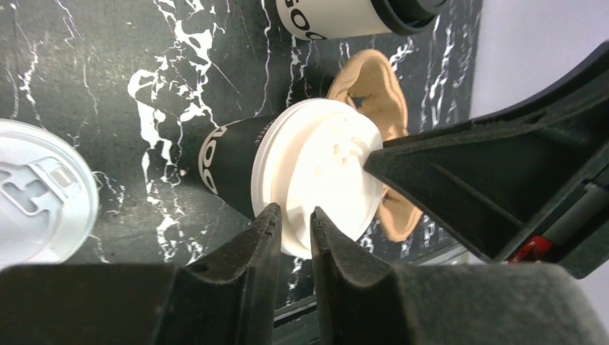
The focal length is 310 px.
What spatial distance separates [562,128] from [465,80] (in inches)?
17.99

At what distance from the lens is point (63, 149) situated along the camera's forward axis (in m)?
0.174

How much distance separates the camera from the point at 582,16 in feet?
1.526

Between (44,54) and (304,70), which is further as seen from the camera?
(304,70)

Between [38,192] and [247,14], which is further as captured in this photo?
[247,14]

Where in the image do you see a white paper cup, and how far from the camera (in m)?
(333, 16), 0.223 m

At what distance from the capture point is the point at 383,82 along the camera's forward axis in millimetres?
302

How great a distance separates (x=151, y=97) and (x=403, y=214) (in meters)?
0.298

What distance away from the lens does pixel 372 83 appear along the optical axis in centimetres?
30.9

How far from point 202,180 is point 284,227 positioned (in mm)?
113

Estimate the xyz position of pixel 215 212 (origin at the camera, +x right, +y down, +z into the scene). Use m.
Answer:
(-0.068, 0.030, 0.253)

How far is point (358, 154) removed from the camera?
0.174m

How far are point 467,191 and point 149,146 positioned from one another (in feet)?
0.645

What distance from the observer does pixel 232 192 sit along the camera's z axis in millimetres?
198

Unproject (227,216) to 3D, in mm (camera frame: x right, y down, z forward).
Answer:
(-60, 35, 261)

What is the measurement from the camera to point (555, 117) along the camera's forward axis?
11.5cm

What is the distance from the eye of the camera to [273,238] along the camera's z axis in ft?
0.386

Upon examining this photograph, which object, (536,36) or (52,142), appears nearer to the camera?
(52,142)
